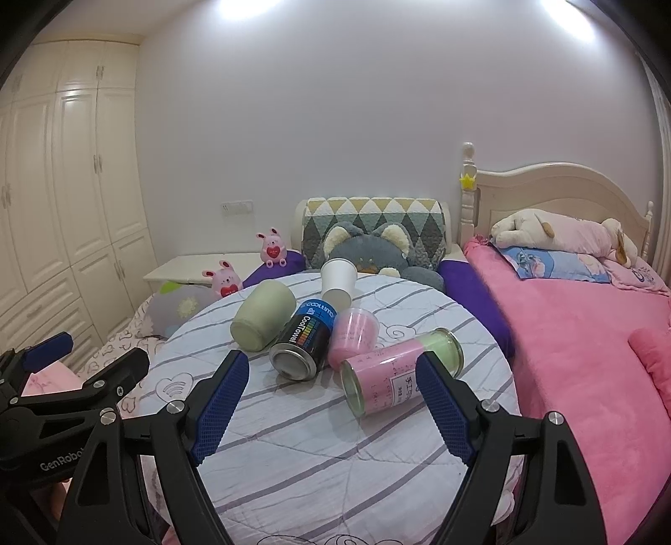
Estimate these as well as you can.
how far is it the striped white cloth at <315, 453> to the pale green cup at <262, 321>
In millimetres, please. A rough figure will do.
around 202 mm
Find the distance between the small pink cup at <355, 338> and the camera. In millimetres, please. A rough figure will do.
around 313 mm
I'd like the distance from the camera to the blue-black can at <304, 338>. In millimetres, please. A rough figure will do.
around 310 mm
Camera distance of the pink-and-green jar at <399, 373> (millimetres)? A rough figure will do.
around 245 mm
The striped white cloth at <315, 453> — depth (millimetres)? A rough figure will do.
around 221 mm
Along the viewing direction, how far away is the pale green cup at <262, 321> (millimetres)? A rough figure will do.
around 363 mm
So which is further, pixel <373, 258> or pixel <292, 448>?
pixel <373, 258>
